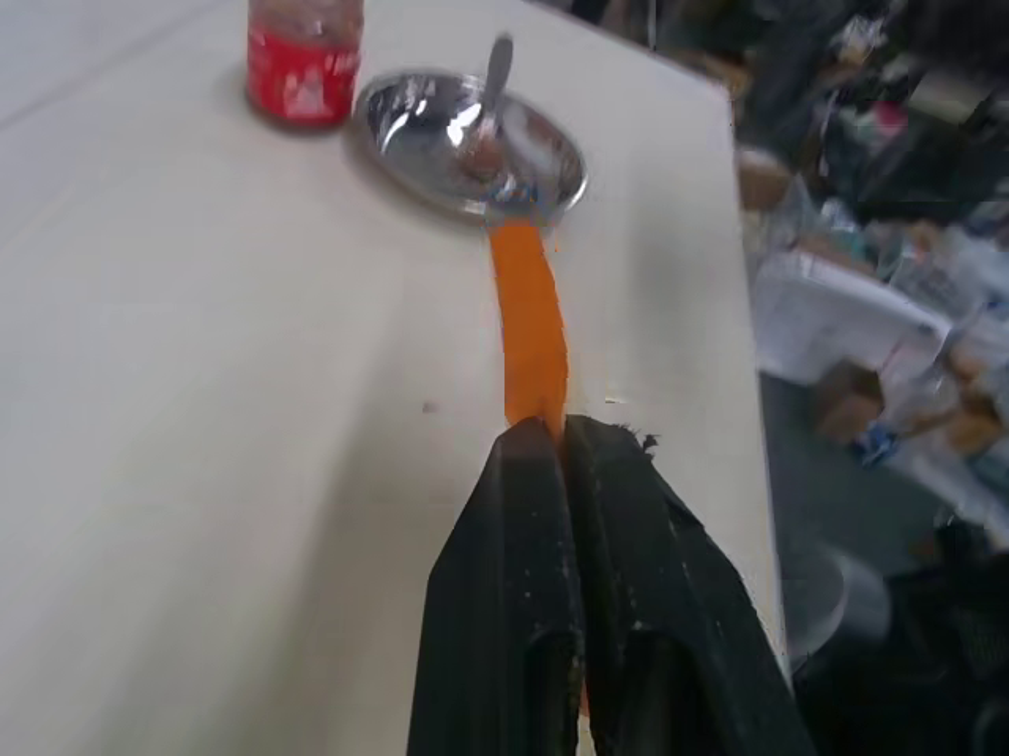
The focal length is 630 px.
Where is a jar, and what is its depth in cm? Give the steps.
Position in the image: (303, 40)
Edge pixels: (248, 61), (359, 64)
Apparent size = sqrt((359 - 248)**2 + (64 - 61)**2) = 111 px
True size ~ 5.8 cm
Distance from the camera = focal length * true size / apparent size = 630 * 5.8 / 111 = 32.9 cm
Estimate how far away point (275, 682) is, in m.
0.181
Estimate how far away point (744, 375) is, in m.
0.353
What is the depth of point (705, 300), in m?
0.388
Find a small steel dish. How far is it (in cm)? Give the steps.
Position in the image: (415, 117)
Edge pixels: (362, 90), (573, 204)
Apparent size = sqrt((573 - 362)**2 + (204 - 90)**2) = 240 px
True size ~ 14.3 cm
Distance from the camera = focal length * true size / apparent size = 630 * 14.3 / 240 = 37.5 cm
